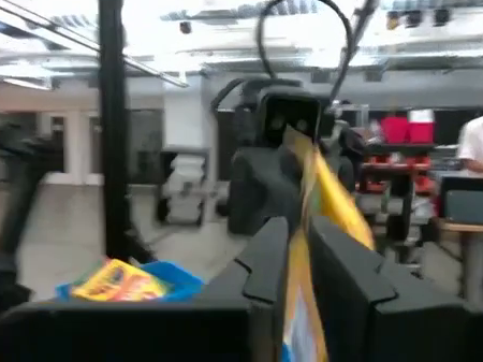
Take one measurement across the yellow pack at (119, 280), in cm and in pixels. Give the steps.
True size ≈ 9.1 cm
Opposite edges: (86, 280), (161, 280)
Size in pixels = 161 − 86 = 75 px
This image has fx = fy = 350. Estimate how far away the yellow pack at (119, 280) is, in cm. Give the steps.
Depth = focal length × true size / size in pixels = 350 × 9.1 / 75 = 42.5 cm
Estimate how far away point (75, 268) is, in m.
3.030
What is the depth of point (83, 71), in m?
4.816
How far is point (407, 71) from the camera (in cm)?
455.1
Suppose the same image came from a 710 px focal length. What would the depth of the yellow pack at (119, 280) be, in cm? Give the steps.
Depth = focal length × true size / size in pixels = 710 × 9.1 / 75 = 86.1 cm
